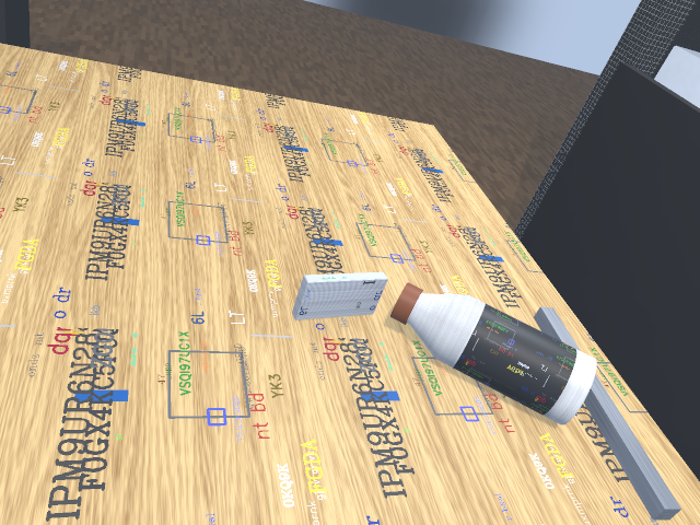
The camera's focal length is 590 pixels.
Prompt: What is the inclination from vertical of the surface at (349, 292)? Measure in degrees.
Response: 0

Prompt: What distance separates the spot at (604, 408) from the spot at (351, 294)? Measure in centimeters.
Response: 21

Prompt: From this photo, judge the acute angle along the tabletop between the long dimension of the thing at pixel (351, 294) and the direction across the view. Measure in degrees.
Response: 24

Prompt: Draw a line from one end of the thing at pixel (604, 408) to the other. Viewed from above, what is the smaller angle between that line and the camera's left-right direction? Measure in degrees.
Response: 80

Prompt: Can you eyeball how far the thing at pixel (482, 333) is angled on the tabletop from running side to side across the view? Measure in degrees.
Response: 24

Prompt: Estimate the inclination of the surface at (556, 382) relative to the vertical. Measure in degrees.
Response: 33

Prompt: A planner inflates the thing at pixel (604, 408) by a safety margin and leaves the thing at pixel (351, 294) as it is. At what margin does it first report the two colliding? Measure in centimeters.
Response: 16

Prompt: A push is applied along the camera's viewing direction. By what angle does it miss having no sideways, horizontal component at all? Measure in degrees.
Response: 56

